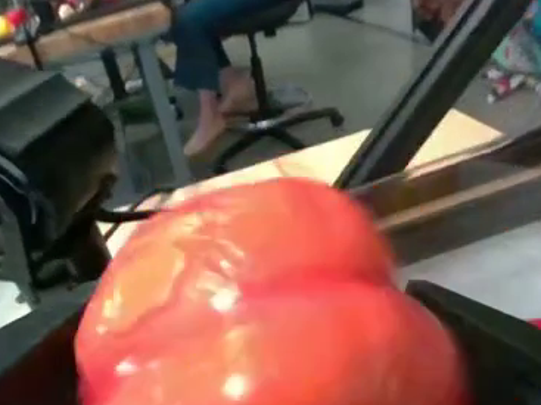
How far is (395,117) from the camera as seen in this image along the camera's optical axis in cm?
27.0

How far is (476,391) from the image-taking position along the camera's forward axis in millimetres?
84

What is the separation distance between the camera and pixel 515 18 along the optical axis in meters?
0.253

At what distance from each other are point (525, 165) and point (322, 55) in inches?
107.76

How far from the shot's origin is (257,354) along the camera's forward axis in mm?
62

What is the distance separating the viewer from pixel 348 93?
2350 millimetres

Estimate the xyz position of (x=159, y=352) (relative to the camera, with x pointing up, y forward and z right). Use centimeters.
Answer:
(-2.2, 6.7, -1.6)

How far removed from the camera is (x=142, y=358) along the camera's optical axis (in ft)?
0.220

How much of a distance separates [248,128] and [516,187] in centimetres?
179.2

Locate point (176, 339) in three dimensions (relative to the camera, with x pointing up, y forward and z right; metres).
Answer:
(-0.020, 0.067, -0.014)

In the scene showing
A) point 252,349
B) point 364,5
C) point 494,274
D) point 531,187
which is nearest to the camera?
point 252,349

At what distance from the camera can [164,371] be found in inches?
2.52

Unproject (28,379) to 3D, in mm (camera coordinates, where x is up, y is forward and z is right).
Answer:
(-26, 66, -36)

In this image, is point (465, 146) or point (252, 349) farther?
point (465, 146)

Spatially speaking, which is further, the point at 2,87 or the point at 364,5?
the point at 364,5

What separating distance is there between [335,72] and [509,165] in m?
2.377

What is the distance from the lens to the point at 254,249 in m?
0.074

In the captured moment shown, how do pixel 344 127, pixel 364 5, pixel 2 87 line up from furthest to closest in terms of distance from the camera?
pixel 364 5, pixel 344 127, pixel 2 87

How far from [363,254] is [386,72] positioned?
8.314 feet

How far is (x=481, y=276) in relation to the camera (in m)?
0.291

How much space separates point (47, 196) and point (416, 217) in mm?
226

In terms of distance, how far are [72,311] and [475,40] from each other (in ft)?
0.787
